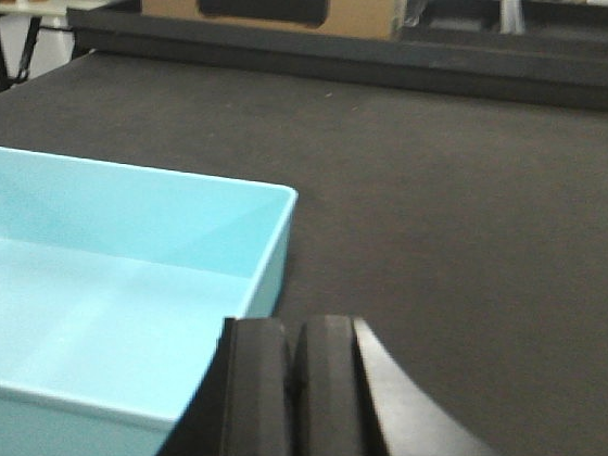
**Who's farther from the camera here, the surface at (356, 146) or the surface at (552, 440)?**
The surface at (356, 146).

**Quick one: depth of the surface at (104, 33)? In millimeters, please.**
1067 mm.

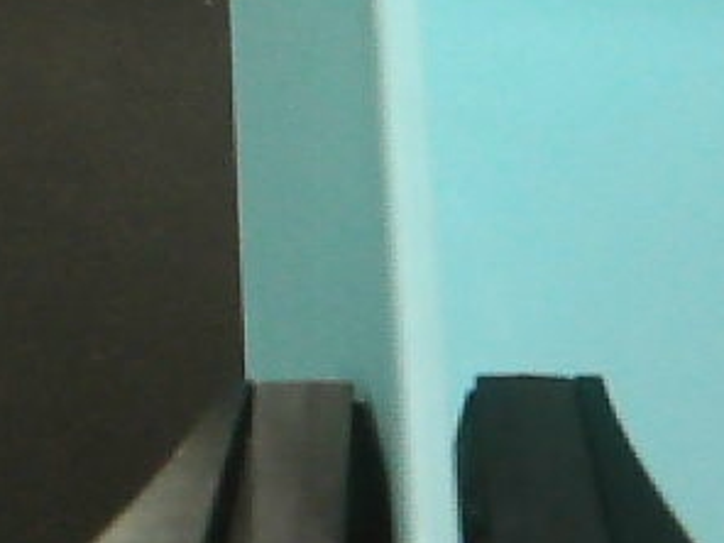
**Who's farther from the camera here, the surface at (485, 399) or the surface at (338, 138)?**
The surface at (338, 138).

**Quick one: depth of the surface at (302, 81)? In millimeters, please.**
153 mm.

